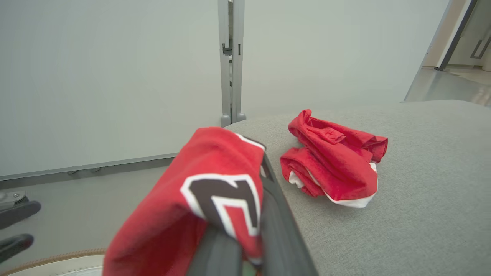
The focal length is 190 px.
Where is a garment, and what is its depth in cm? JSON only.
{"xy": [330, 170], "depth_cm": 25.2}
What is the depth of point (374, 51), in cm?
80.9
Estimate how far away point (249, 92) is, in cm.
76.2
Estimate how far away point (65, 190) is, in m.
0.695
